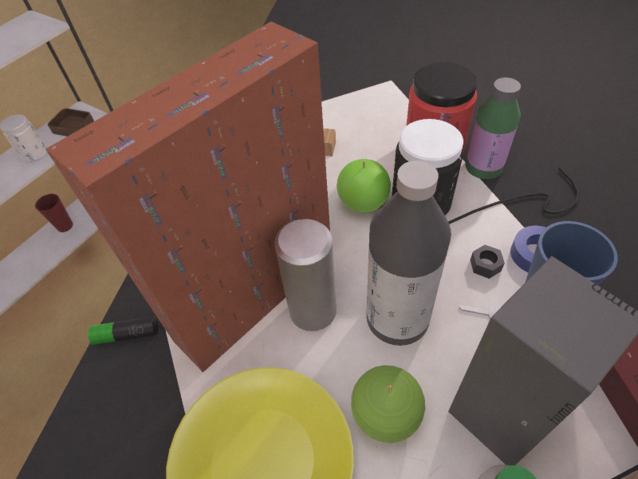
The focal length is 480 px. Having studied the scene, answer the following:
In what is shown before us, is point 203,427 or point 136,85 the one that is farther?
point 136,85

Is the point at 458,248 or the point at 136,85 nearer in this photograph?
the point at 458,248

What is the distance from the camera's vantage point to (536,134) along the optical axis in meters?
0.704

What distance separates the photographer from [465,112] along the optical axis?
0.590 m

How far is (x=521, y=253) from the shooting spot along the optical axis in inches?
21.68

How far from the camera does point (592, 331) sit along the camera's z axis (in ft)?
1.004

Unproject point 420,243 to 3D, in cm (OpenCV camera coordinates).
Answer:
(8.1, 0.4, 38.3)

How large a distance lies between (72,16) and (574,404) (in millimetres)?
2748

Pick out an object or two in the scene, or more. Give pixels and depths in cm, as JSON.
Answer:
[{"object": "can", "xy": [307, 273], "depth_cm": 43.4}, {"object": "bottle", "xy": [407, 257], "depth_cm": 38.9}, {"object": "box", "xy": [208, 184], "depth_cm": 36.1}]

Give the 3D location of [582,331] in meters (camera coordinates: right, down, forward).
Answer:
(0.168, 0.059, 0.306)

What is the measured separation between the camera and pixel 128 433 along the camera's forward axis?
474 mm

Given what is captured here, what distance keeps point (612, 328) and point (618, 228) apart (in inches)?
13.55

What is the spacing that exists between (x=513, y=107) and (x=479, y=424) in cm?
36.4

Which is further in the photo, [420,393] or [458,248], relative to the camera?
[458,248]

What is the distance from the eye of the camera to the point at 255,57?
1.181ft

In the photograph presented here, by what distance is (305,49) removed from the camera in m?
0.363

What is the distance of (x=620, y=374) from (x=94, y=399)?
51.3 centimetres

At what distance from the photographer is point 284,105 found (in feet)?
1.241
